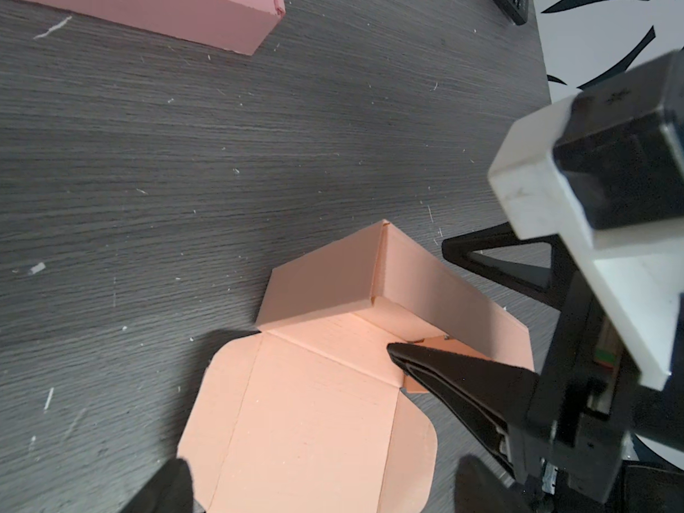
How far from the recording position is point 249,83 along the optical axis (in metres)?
0.261

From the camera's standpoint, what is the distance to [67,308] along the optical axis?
0.175 m

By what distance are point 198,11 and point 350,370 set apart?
238 mm

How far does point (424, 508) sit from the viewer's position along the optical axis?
321 millimetres

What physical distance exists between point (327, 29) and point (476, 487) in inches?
12.93

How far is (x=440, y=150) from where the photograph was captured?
0.407 m

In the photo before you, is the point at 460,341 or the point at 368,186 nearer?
the point at 460,341

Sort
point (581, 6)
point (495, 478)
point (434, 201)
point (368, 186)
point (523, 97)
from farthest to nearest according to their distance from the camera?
point (581, 6)
point (523, 97)
point (434, 201)
point (368, 186)
point (495, 478)

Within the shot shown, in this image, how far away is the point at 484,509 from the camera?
0.079 meters

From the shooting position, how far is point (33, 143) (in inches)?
6.90

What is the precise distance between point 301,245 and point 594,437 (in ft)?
0.633

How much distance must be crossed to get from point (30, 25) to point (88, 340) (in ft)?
0.489

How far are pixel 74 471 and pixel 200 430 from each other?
0.060 meters

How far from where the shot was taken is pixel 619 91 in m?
0.100

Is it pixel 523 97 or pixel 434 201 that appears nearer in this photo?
pixel 434 201

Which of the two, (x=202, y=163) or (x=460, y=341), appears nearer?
(x=460, y=341)

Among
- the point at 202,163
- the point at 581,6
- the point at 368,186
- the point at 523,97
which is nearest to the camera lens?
the point at 202,163

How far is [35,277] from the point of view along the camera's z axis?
16.9 cm

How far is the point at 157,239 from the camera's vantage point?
20.8 centimetres

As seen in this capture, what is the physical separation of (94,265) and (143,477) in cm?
10.6

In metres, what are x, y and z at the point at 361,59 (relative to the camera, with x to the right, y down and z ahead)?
(0.017, -0.164, 0.343)

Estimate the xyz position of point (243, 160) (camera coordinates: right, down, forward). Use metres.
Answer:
(-0.066, -0.060, 0.251)

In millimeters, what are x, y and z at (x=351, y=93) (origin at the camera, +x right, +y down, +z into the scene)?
(8, -131, 329)
